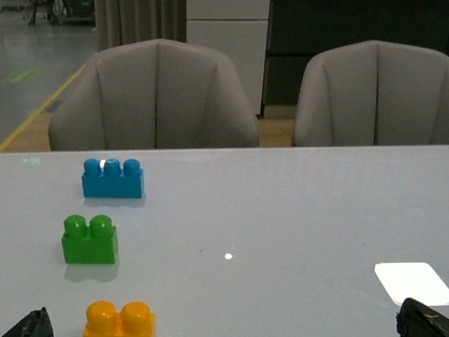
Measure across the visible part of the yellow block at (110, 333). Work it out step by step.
Physical size ≈ 6.4 cm
Opposite edges: (84, 333), (155, 333)
Size in pixels = 155 − 84 = 71 px
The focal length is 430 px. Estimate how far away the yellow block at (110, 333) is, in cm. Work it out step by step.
Distance from the camera = focal length × physical size / size in pixels = 430 × 6.4 / 71 = 38.8 cm
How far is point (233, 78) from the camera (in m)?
1.00
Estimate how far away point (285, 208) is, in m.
0.67
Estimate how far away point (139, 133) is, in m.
1.04
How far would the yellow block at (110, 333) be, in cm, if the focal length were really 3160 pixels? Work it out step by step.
Distance from the camera = focal length × physical size / size in pixels = 3160 × 6.4 / 71 = 284.8 cm
